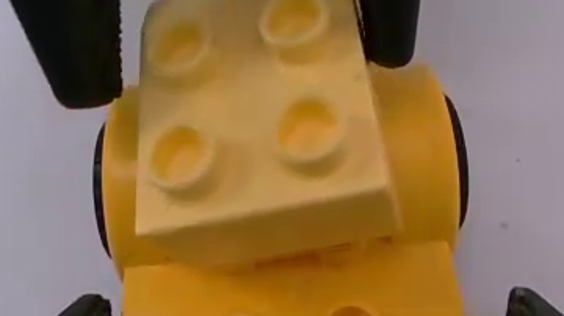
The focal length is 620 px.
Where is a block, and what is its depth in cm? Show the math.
Position in the image: (263, 163)
Edge pixels: (138, 140), (371, 93)
Size in the image = √((371 − 138)² + (140 − 93)²) = 238 px
Real size ≈ 3.2 cm
Depth = focal length × real size ÷ size in the image = 620 × 3.2 ÷ 238 = 8.3 cm
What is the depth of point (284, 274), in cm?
9.2
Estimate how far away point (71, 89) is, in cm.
8.3
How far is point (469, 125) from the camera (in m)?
0.13
